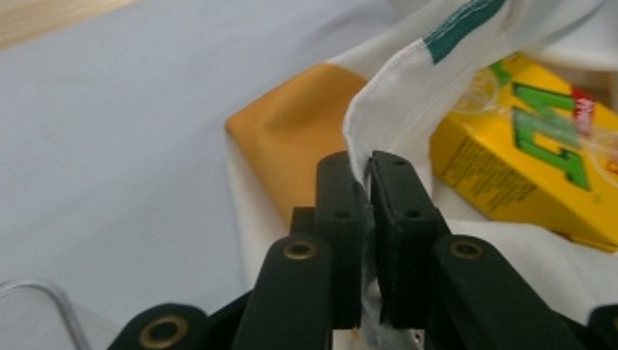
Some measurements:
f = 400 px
What's the distance from my viewpoint to the surface at (112, 172) in inches? 7.7 inches.
Can you estimate how far the surface at (56, 337) is from the surface at (447, 341) in inches? 6.1 inches.
the depth at the surface at (10, 300) in inches? 6.5 inches.
Which one is closer up, the surface at (447, 341) or the surface at (56, 337)? The surface at (447, 341).
At what distance from the camera does the surface at (319, 265) appear in inches? 2.7 inches.
Tell me the distance between the surface at (319, 265) and the surface at (62, 77). Measure in inches. 8.4 inches.
